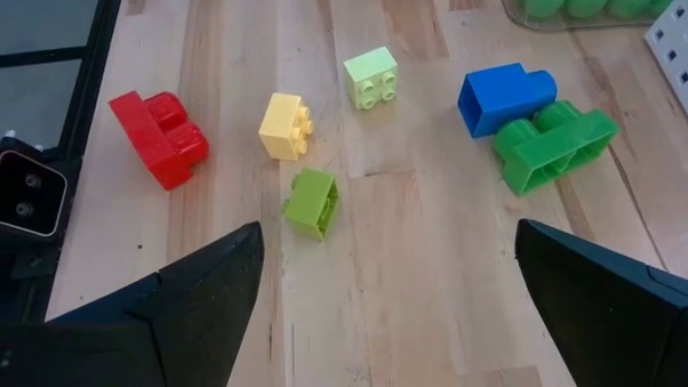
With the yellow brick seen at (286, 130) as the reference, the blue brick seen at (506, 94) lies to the right in the picture.
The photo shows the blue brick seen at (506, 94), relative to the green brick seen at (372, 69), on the right.
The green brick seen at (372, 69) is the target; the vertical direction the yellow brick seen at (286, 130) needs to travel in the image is up.
